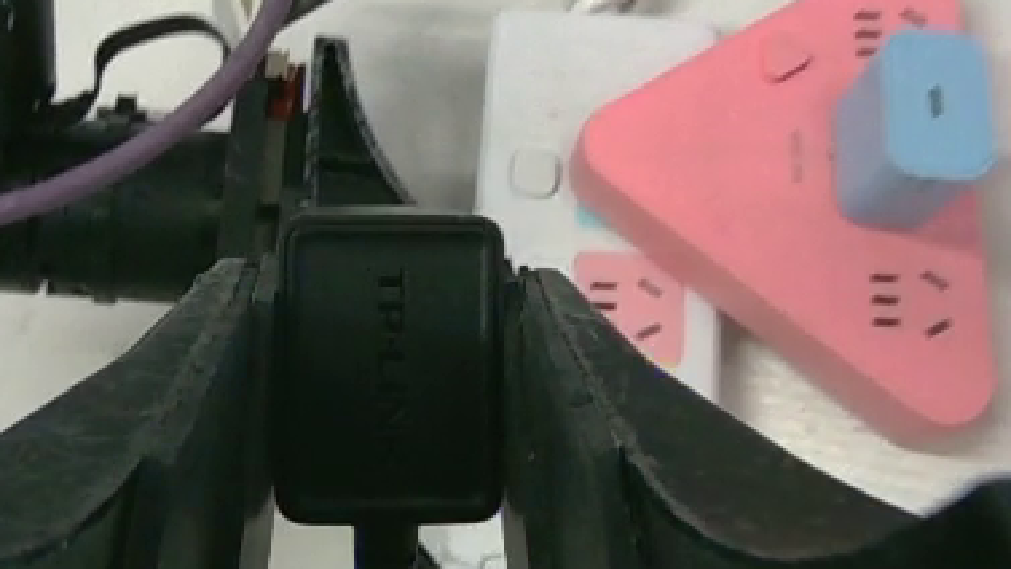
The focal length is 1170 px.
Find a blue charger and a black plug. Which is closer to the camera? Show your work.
Blue charger: at (918, 103), depth ≈ 30.3 cm
Black plug: at (390, 296), depth ≈ 13.5 cm
Comparison: 13.5 < 30.3
Answer: black plug
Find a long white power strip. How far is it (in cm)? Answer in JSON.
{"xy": [572, 60], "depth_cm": 39.1}
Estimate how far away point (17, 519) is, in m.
0.07
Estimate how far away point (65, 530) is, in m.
0.06
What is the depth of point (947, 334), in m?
0.32
